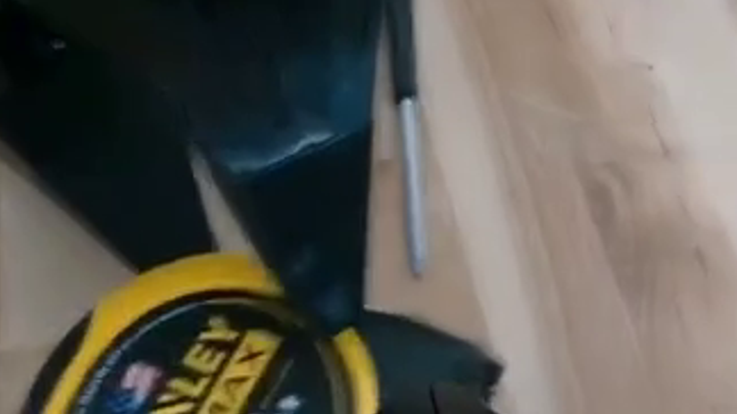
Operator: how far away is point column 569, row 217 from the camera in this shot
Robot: 23.8 cm
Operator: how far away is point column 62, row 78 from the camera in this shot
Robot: 18.4 cm
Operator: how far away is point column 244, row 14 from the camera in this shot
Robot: 11.7 cm
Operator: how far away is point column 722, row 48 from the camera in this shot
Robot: 28.5 cm
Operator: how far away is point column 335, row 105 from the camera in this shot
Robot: 12.9 cm
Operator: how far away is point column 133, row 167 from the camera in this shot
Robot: 18.7 cm
